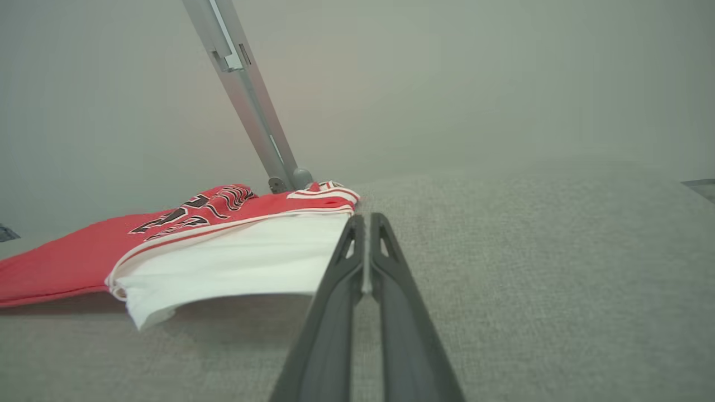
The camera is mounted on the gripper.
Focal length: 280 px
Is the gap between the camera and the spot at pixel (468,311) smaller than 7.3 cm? No
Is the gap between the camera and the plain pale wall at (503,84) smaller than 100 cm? Yes
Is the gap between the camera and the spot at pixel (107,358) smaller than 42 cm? Yes
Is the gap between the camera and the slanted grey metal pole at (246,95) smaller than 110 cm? Yes
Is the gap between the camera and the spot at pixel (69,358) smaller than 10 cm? No
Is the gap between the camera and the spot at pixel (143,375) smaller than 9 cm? No
